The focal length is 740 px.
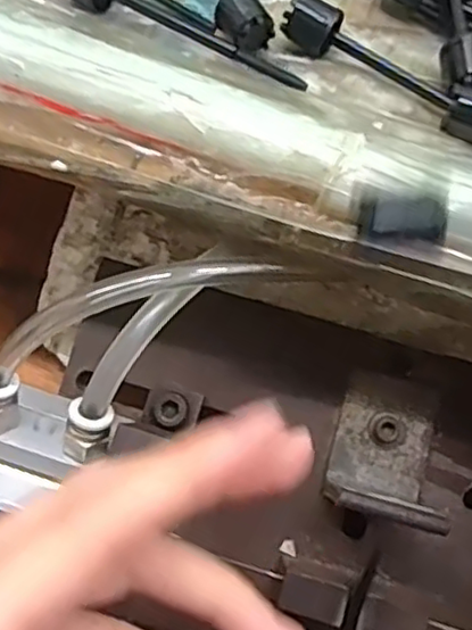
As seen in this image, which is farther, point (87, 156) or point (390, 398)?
point (390, 398)

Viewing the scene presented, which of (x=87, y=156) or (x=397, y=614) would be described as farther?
(x=397, y=614)

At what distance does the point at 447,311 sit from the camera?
0.23 meters

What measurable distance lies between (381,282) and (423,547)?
11.4 cm

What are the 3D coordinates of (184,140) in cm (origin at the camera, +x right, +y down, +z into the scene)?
(-1.5, -4.9, 21.1)

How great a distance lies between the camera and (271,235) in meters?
0.22

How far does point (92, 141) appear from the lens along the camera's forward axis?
217 mm

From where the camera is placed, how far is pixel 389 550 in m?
0.28

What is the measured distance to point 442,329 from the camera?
306 millimetres

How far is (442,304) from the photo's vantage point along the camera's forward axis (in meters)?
0.22

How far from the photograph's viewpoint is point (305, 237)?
8.54 inches

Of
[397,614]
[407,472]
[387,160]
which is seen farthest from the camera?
[407,472]

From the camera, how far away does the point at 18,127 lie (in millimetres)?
220

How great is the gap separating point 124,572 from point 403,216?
0.344ft

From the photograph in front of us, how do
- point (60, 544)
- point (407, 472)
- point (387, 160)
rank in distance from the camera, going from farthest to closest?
point (407, 472), point (387, 160), point (60, 544)

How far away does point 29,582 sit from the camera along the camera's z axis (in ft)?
0.45

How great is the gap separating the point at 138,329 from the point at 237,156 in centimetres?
5.8

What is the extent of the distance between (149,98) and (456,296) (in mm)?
105

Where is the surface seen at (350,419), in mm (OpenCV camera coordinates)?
(43, 40, 279)

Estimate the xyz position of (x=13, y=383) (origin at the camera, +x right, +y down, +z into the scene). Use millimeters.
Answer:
(-69, 21, 223)

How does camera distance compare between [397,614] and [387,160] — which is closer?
[387,160]

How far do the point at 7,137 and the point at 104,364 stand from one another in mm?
74
